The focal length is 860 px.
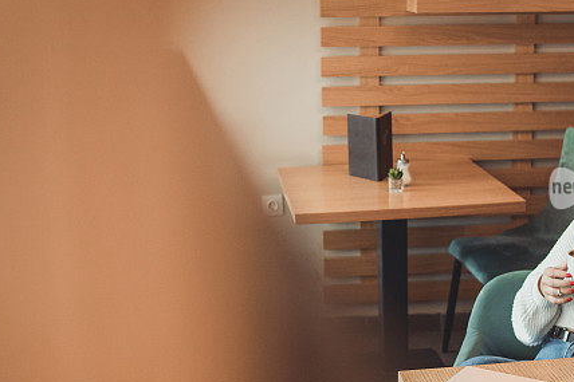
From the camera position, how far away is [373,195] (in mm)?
3387

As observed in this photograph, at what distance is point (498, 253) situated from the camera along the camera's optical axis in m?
3.59

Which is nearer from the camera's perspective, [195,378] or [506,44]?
[195,378]

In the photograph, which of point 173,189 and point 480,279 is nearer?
point 173,189

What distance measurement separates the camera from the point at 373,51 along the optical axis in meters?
4.00

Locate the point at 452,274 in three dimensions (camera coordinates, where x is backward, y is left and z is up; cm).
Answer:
(-402, -78, -39)

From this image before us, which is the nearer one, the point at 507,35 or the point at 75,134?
the point at 75,134

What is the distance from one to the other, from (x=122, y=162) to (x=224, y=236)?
40 millimetres

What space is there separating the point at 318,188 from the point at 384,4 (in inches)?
36.9

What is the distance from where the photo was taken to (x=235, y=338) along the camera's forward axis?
24 centimetres

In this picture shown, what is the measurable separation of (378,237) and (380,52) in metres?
0.91

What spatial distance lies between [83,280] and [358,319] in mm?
263

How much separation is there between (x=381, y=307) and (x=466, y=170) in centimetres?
73

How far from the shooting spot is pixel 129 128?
0.71 ft

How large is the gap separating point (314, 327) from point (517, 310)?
2121 millimetres

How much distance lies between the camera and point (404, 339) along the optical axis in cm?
363

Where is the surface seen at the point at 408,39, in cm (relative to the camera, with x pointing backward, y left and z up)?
(-400, -57, 71)

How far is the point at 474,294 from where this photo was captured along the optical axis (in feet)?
14.0

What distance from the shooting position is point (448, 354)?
3822 millimetres

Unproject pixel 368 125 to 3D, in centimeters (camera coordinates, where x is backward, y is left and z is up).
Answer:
(-355, -34, 27)

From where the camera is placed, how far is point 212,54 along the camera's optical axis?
22 centimetres
